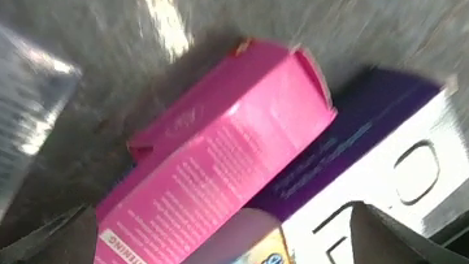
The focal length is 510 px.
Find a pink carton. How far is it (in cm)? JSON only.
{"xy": [208, 155], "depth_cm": 16.6}
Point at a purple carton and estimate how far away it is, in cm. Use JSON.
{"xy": [277, 263], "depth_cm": 18.7}
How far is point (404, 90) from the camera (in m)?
0.199
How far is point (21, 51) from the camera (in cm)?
13.3
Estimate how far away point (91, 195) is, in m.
0.193
